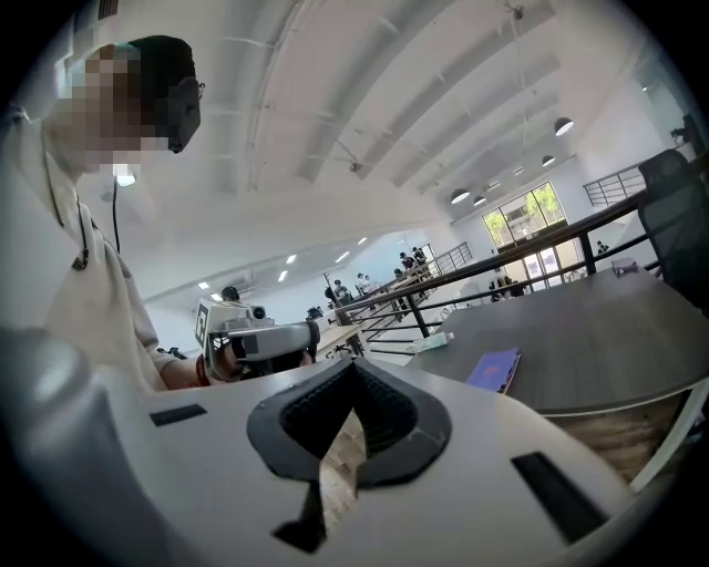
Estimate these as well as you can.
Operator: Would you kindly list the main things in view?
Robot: Person, handheld device, tables, notebook, railings, chair, hanging lamps, window.
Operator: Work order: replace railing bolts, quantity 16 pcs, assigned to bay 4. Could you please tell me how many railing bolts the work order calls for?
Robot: The work order calls for 16 pcs of railing bolts.
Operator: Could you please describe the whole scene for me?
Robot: This is a wide fisheye view of a bright, white indoor space with a high ceiling, dark railings and hanging lamps. A person in a light top and a dark cap stands on the left holding a grey and white device, near a dark table with a purple-blue item on it. Several other people can be seen in the background, and a large window shows greenery outside.
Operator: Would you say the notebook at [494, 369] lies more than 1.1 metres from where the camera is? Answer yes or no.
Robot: no
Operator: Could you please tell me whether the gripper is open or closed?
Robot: It looks closed, tips together.
